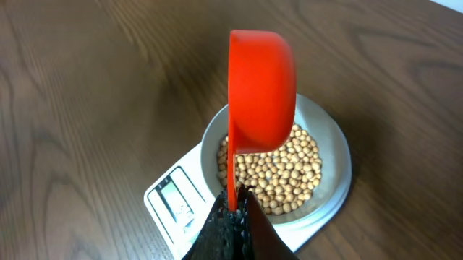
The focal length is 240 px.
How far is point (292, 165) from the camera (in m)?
0.222
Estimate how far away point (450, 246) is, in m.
0.212
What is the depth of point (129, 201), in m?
0.299
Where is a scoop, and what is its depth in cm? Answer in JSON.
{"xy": [261, 62], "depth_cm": 9.9}
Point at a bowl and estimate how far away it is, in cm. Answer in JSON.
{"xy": [312, 118], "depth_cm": 21.7}
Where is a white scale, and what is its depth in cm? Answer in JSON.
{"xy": [179, 197], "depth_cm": 26.7}
